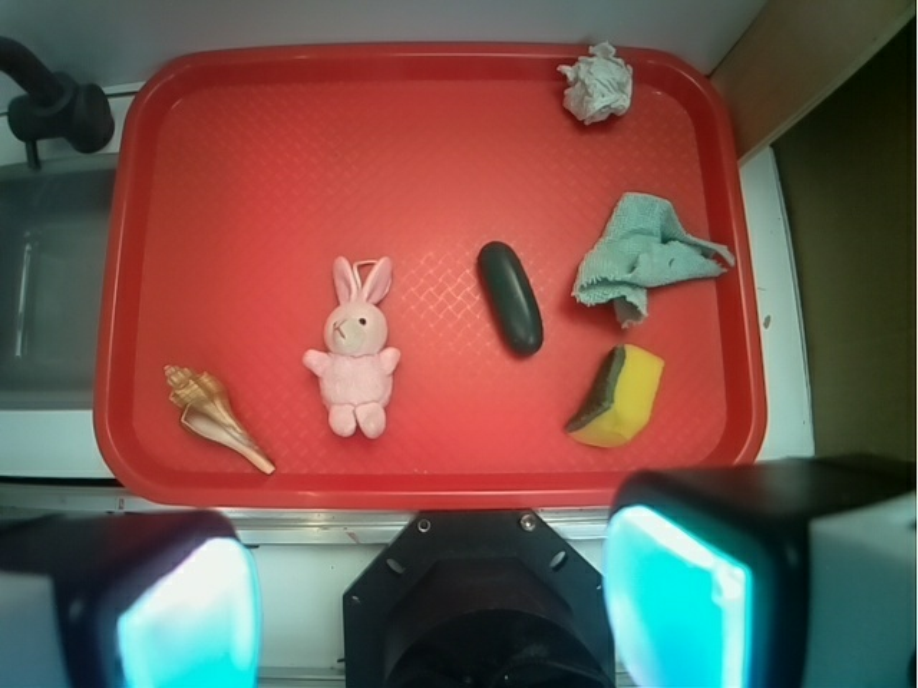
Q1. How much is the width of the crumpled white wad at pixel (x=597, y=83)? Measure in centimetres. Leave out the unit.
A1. 4.5

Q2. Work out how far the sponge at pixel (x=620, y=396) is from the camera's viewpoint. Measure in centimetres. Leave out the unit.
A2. 25.7

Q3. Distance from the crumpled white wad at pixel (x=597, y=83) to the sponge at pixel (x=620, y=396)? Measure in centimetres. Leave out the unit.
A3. 19.7

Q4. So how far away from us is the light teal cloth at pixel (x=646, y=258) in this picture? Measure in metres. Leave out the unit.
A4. 0.266

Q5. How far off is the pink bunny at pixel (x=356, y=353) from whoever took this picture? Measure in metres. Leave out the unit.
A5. 0.260

